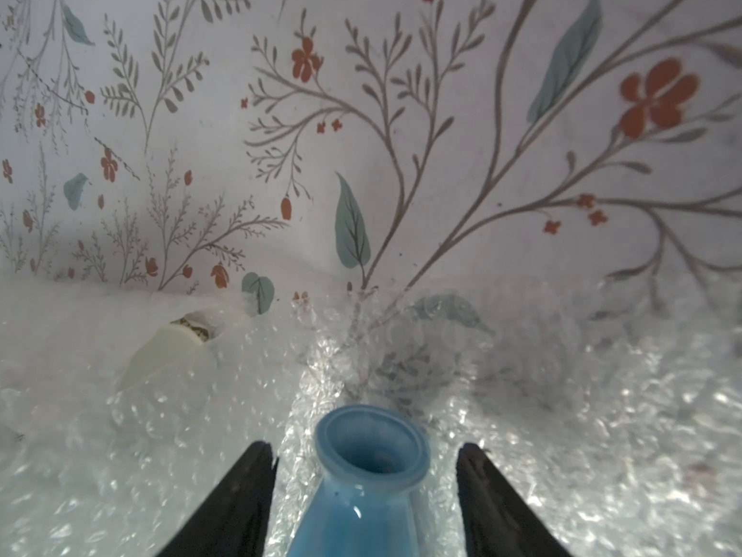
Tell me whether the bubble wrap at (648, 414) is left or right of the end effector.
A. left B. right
B.
